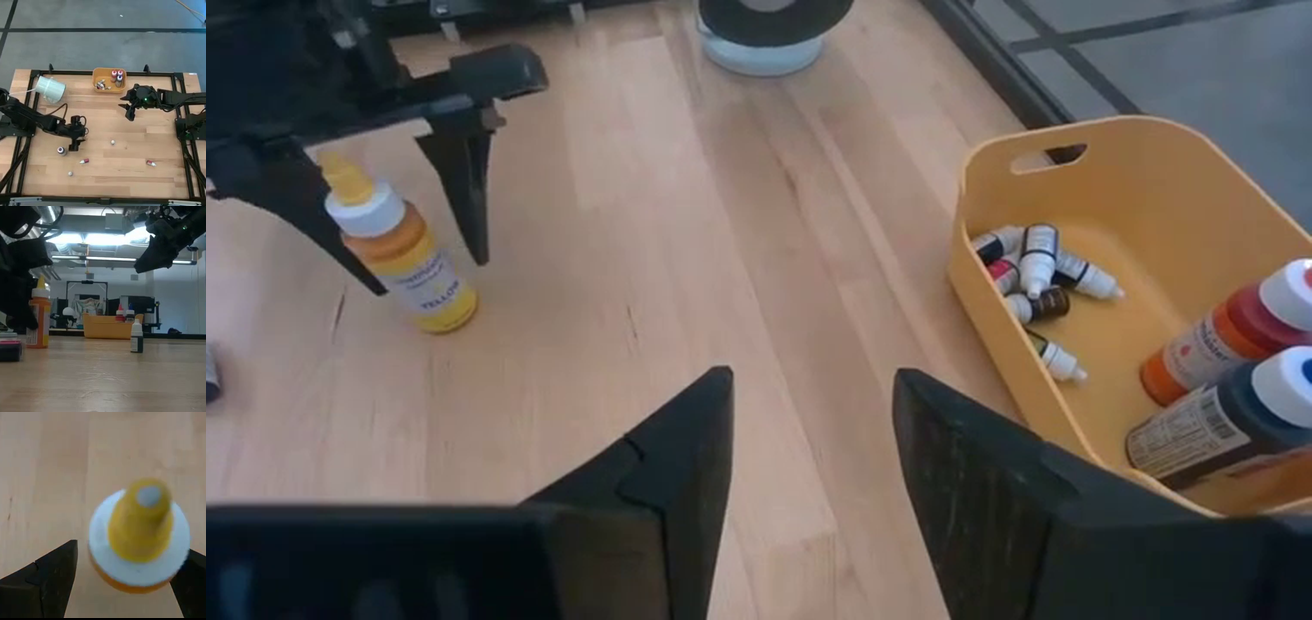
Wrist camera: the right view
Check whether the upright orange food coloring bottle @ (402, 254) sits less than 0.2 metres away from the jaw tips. No.
